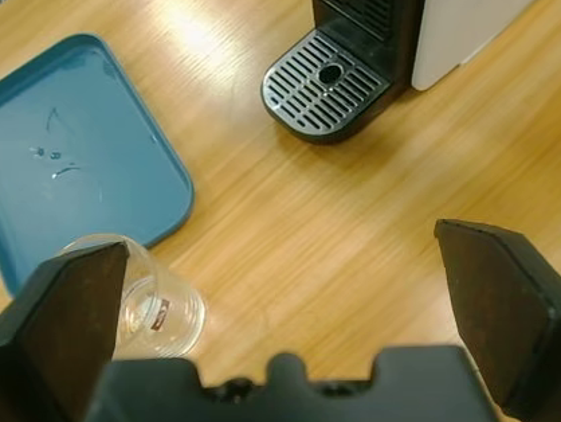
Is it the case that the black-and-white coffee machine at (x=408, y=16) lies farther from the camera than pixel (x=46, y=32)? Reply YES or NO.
NO
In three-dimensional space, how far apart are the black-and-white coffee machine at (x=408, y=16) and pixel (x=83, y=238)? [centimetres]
Roughly 25.8 centimetres in a straight line.
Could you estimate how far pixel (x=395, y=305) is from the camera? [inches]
Somewhere near 10.4 inches.
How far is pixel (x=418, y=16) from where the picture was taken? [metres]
Looks like 0.267 metres.
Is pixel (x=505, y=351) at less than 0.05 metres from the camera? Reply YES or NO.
NO
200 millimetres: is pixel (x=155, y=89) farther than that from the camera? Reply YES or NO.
YES
